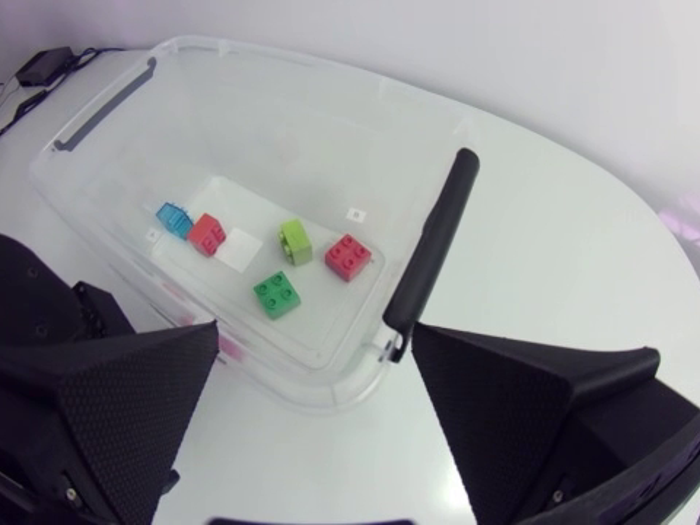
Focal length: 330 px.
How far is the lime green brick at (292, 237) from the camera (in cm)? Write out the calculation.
Actual size ≈ 4.4 cm
Opposite edges: (286, 221), (304, 263)
Size in pixels = √((304 − 286)² + (263 − 221)²) = 46 px
Depth = focal length × actual size / size in pixels = 330 × 4.4 / 46 = 31.6 cm
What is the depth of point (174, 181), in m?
0.342
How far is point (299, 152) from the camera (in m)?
0.297
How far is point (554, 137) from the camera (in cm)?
42.6
